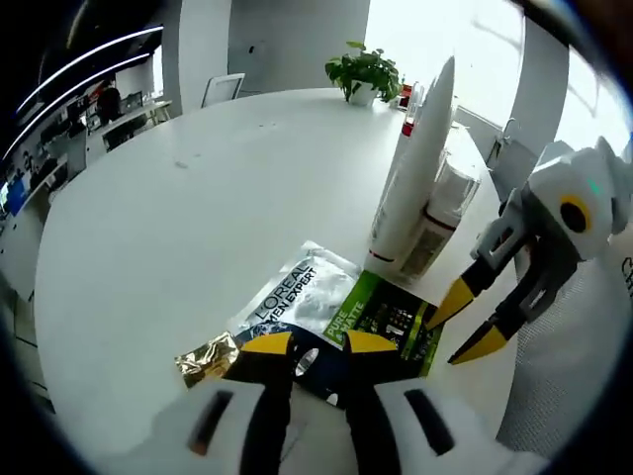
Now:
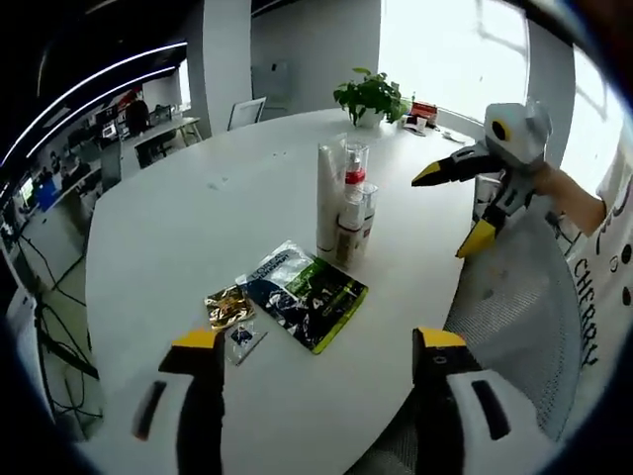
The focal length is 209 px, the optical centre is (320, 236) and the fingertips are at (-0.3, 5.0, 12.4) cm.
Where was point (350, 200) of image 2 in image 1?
[458, 173]
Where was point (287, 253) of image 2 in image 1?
[311, 266]
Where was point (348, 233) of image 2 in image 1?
[443, 231]
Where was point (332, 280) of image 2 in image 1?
[396, 308]
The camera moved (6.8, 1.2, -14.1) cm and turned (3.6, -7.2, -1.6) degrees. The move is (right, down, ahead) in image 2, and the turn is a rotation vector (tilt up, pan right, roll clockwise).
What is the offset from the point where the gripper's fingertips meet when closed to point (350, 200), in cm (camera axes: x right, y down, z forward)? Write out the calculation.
In image 1: (458, 173)
Lens distortion: too large to triangulate
Depth by eye ≈ 24.0 cm
Right of the camera ≈ 3.5 cm
Down from the camera ≈ -4.3 cm
Offset = (right, down, depth) − fingertips = (3.5, -4.3, 24.0) − (-0.3, 5.0, 12.4) = (3.8, -9.3, 11.6) cm
Between the fingers? no
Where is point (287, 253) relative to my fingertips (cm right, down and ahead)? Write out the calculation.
In image 1: (311, 266)
Lens distortion: small
Corrected for the turn = (311, 266) rotated by (-3.6, 7.2, 1.6) degrees = (336, 280)
Shift in x = 336 − 287 = 49 px
Pixels from centre = 336 − 320 = 16 px
Depth = (focal length × move right − pixels from centre × move ahead) ÷ shift = (209 × 6.8 − 16 × (-14.1)) ÷ 49 = (1421.2 − (-225.6)) ÷ 49 = 1646.8 ÷ 49 = 33.6 cm
Right of the camera ≈ -5.5 cm
Down from the camera ≈ 2.8 cm
Offset = (right, down, depth) − fingertips = (-5.5, 2.8, 33.6) − (-0.3, 5.0, 12.4) = (-5.2, -2.2, 21.2) cm
Between the fingers? no
